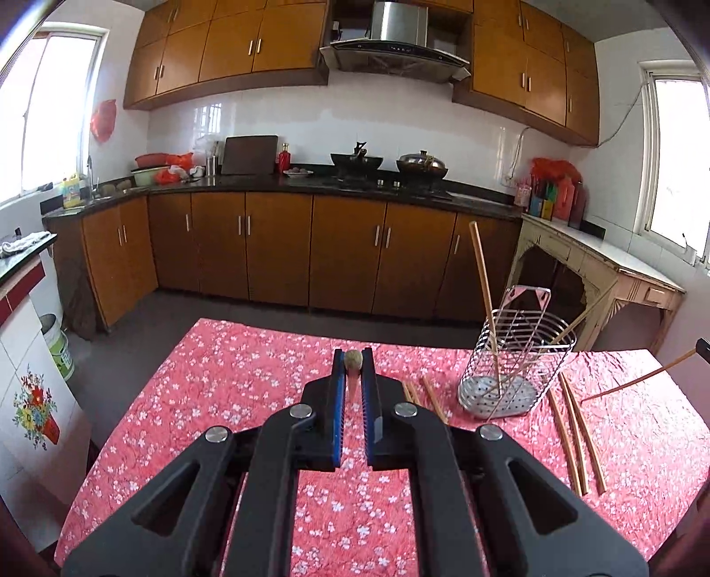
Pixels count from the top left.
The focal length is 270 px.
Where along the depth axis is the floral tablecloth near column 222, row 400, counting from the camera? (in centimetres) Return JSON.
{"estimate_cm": 29.6}
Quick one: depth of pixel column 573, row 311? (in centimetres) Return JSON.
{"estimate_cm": 98.6}
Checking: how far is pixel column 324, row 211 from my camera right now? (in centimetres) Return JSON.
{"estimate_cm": 133.9}
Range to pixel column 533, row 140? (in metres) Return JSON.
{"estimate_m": 1.541}
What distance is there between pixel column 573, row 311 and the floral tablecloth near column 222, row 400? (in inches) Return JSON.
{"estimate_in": 54.6}
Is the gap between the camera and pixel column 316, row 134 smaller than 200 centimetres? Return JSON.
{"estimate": true}
